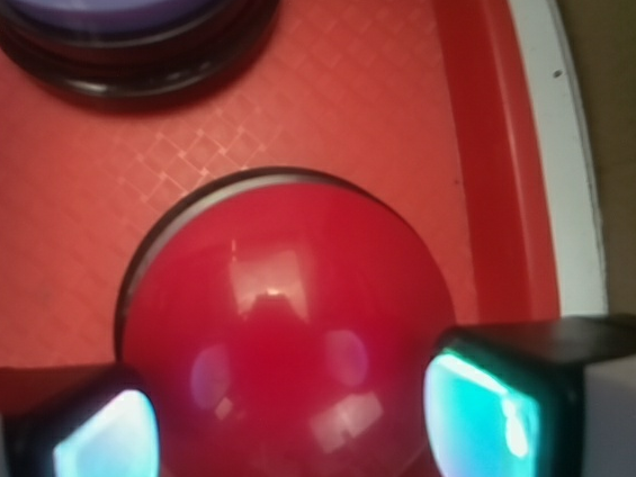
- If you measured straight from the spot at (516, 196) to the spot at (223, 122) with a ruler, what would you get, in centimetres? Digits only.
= 8.8
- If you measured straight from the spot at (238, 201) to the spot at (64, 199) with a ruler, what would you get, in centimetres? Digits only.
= 6.0
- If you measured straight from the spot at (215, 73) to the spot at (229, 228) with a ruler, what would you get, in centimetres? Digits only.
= 5.2
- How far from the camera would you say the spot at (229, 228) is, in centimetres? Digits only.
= 7.2
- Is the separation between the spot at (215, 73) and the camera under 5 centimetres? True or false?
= False.
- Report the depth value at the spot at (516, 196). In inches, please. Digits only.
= 4.3
